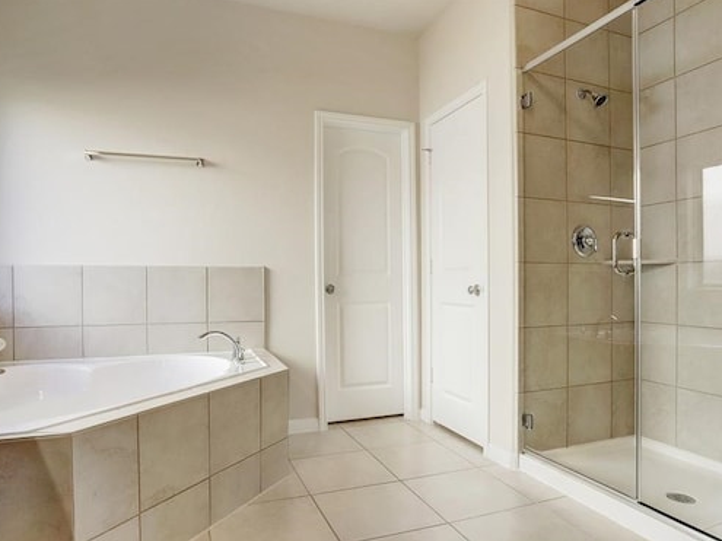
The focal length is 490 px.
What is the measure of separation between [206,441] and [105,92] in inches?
80.0

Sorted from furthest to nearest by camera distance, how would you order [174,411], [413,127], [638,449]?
[413,127], [638,449], [174,411]

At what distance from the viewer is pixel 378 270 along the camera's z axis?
327 centimetres

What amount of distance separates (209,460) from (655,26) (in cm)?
269

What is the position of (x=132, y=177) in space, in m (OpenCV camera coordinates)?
(-1.29, -0.53, 2.79)

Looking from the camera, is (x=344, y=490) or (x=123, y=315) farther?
(x=123, y=315)

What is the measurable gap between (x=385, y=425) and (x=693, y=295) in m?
1.90

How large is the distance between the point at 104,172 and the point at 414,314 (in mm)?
2052

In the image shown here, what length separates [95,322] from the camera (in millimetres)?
2714

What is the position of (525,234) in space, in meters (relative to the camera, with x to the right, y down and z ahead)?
(0.82, -0.18, 2.38)

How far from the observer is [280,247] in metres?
3.04

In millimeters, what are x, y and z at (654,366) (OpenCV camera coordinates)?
(1447, 475, 2358)

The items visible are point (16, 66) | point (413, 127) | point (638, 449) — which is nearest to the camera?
point (638, 449)

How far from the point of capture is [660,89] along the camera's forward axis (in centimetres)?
227

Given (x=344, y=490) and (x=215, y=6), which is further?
(x=215, y=6)

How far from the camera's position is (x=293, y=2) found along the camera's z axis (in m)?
2.94

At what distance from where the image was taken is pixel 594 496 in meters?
1.97

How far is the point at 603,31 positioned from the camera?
2.20 m

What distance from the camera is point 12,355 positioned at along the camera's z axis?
262cm

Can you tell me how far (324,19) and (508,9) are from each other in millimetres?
1257

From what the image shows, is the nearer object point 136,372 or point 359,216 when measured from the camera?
point 136,372

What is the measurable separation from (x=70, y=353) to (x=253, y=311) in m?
0.98

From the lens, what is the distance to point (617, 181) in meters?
2.30
